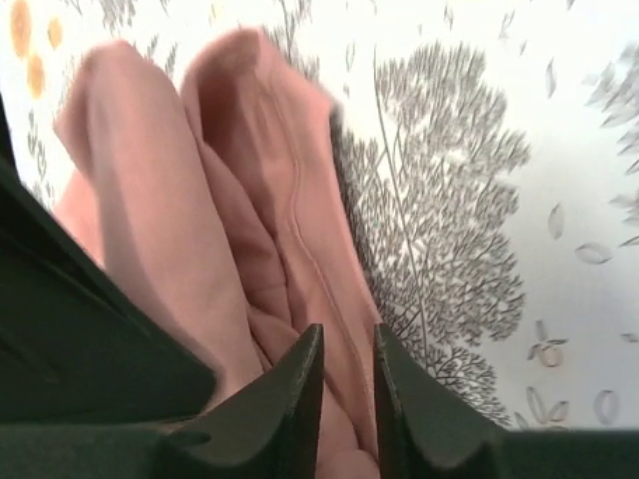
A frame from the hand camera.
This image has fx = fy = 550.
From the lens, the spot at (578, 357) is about 5 in away.
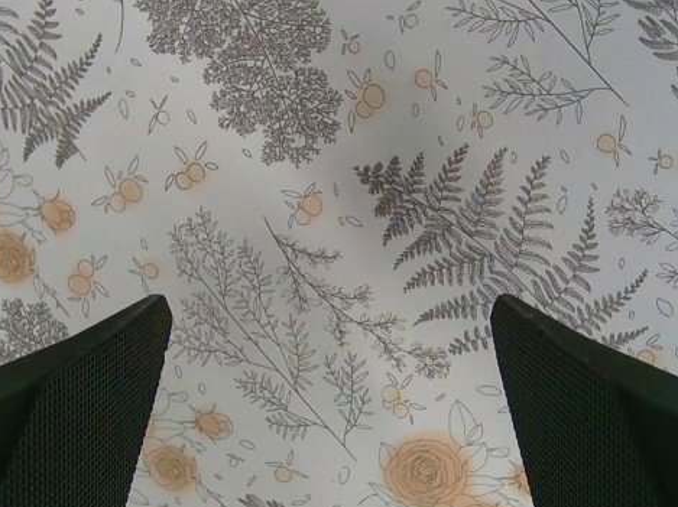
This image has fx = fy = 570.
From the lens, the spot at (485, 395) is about 11 in away.
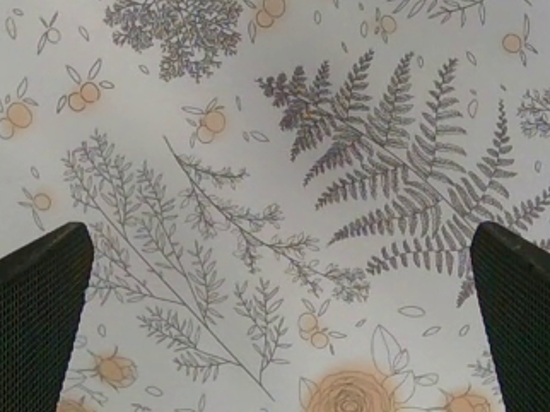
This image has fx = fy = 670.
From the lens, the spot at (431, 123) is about 12 in away.
